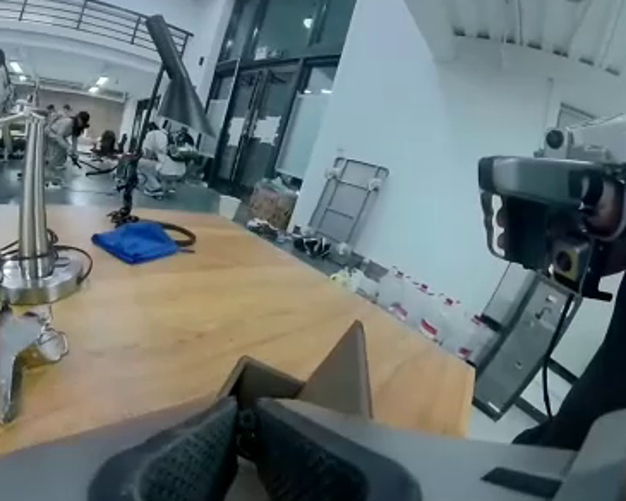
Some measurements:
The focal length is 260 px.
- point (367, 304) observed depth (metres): 0.67
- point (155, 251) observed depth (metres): 0.47
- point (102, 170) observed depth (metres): 2.96
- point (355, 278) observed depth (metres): 2.40
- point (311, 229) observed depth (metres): 3.08
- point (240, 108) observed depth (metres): 4.35
